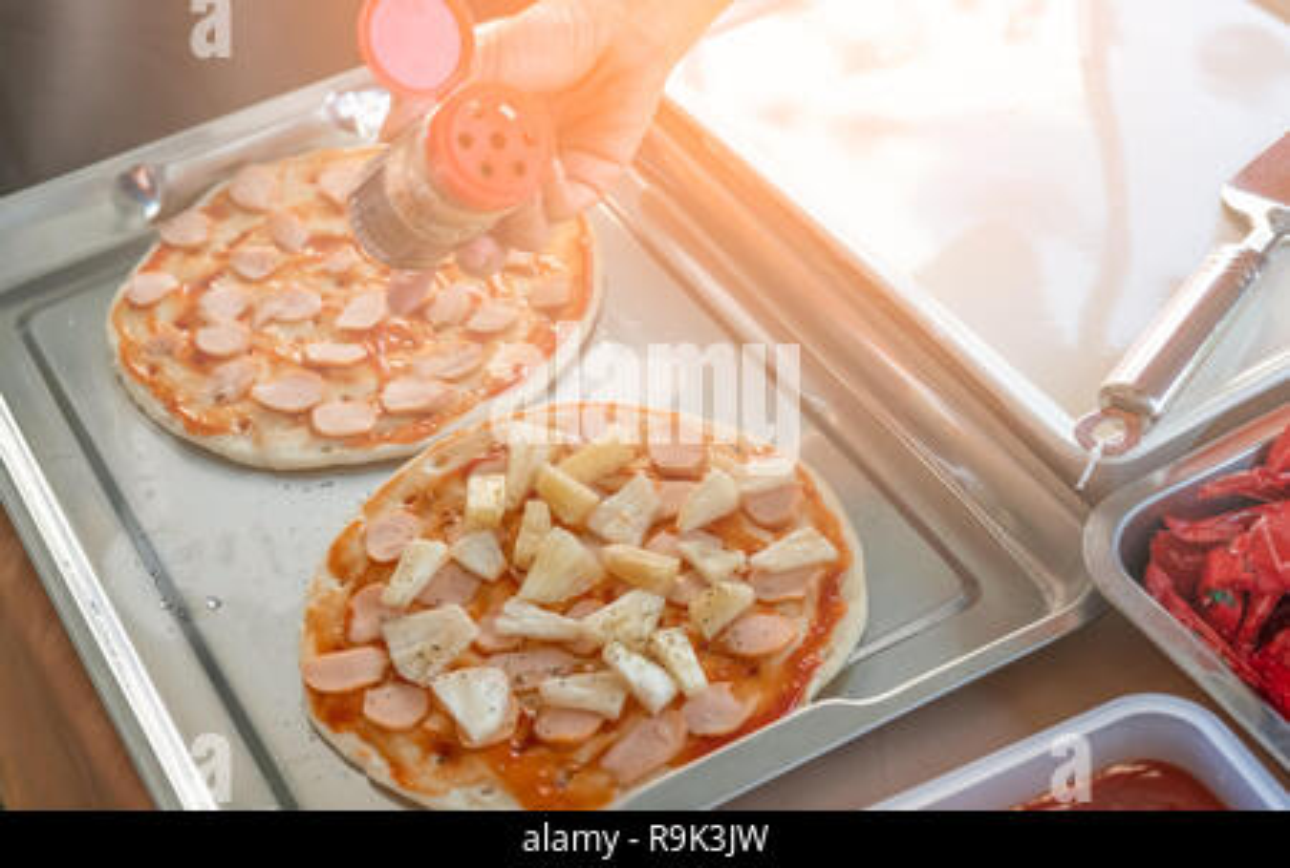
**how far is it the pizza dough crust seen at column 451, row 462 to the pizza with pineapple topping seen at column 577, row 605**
about 83 mm

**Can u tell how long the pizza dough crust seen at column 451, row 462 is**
about 199 mm

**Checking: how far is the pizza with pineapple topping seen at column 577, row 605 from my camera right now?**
about 673 mm

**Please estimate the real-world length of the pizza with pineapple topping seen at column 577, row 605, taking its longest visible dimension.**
about 189 mm

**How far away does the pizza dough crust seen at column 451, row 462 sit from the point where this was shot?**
about 723 mm

